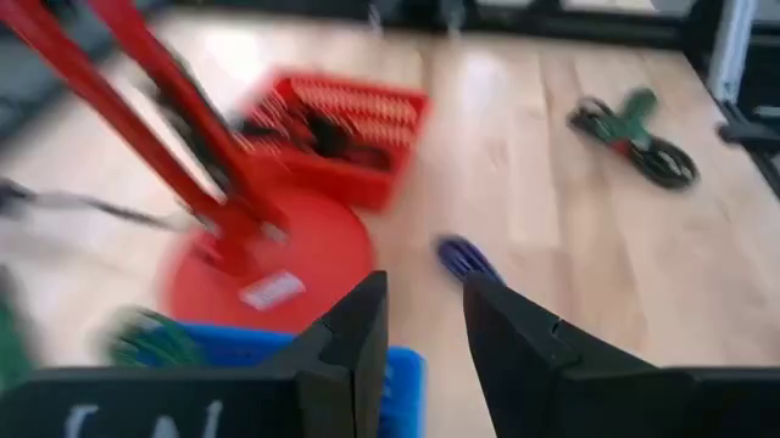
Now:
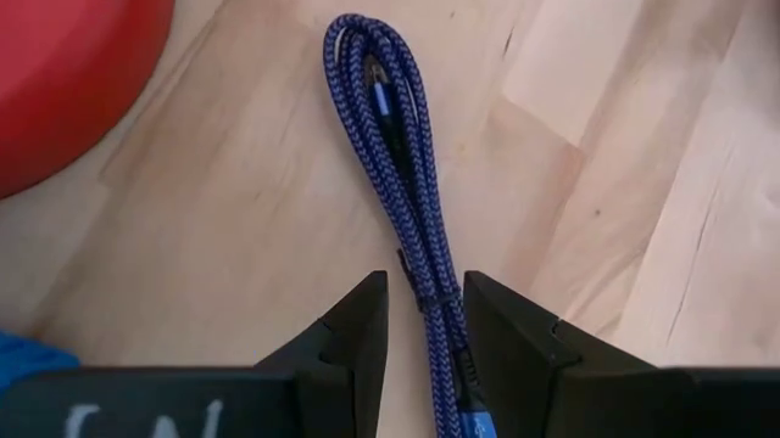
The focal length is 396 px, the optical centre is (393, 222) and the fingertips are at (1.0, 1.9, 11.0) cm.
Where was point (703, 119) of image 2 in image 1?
[619, 210]
